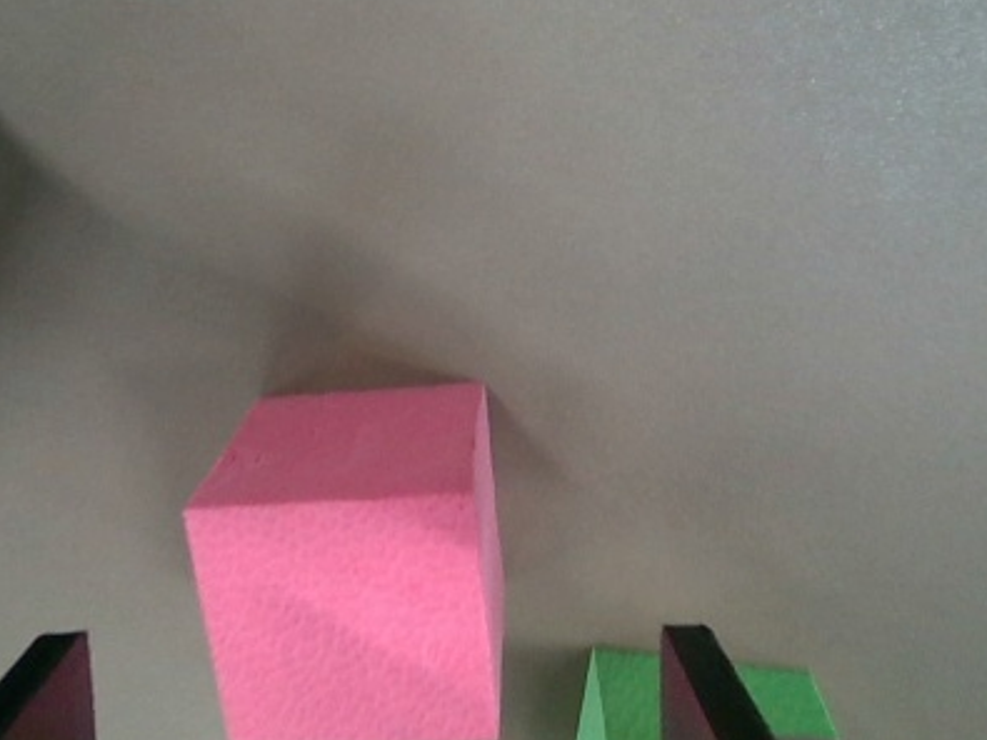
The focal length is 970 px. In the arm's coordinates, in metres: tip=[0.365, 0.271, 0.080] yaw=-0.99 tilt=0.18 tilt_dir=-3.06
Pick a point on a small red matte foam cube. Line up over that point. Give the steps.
Small red matte foam cube: at (343, 516)
Where the gripper would land: (394, 570)
Gap right in the image ≈ -0.010 m
Gap up in the image ≈ 0.011 m
Image right, in the arm's axes = (cos(yaw), sin(yaw)) = (cos(-0.99), sin(-0.99)) = (0.549, -0.836)
Image up, in the arm's axes = (-sin(yaw), cos(yaw)) = (0.836, 0.549)
Move = gap right * image right + gap up * image up = -0.010 * (0.549, -0.836) + 0.011 * (0.836, 0.549) = (0.004, 0.014) m
New position = tip + move = (0.365, 0.271) + (0.004, 0.014) = (0.369, 0.285) m
Distance to move = sqrt(0.004^2 + 0.014^2) = 0.015 m
Lined up before moving (within 0.02 m)? 0.015 < 0.02, so yes
